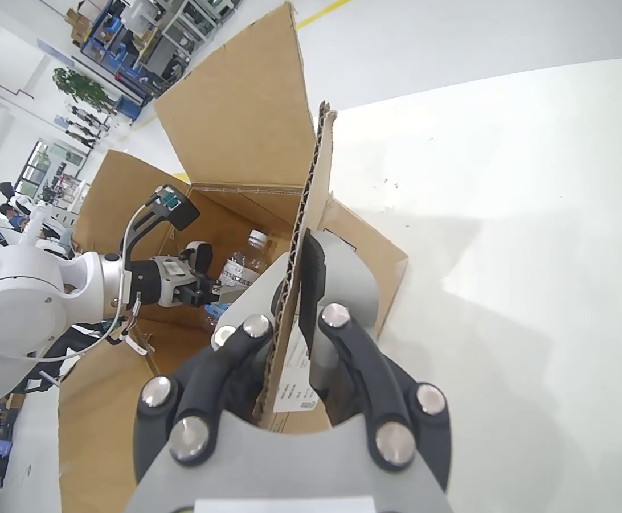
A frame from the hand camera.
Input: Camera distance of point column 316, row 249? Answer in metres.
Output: 0.109
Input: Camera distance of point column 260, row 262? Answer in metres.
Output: 0.439
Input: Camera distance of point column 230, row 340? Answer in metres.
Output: 0.079
